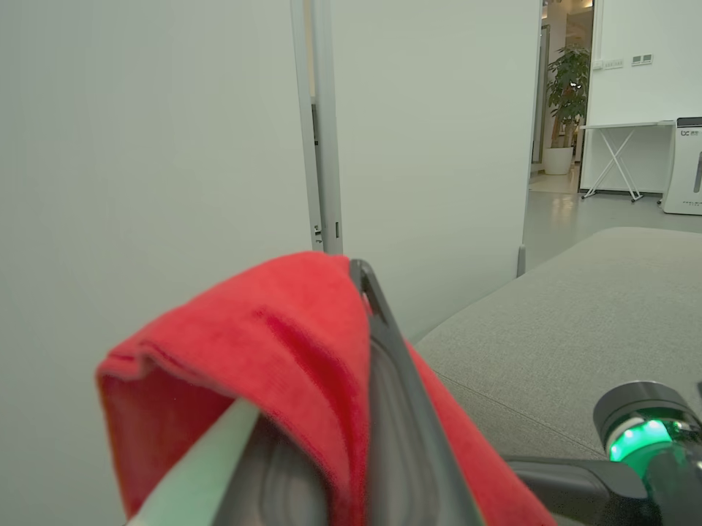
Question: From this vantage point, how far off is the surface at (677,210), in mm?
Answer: 2450 mm

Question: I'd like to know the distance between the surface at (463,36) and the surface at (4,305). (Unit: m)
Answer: 1.043 m

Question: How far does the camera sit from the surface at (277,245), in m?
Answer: 0.651 m

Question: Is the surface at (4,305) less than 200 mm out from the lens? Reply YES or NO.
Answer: NO

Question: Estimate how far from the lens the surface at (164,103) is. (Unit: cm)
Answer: 47.5 cm

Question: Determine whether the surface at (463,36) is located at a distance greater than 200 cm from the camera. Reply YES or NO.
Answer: NO

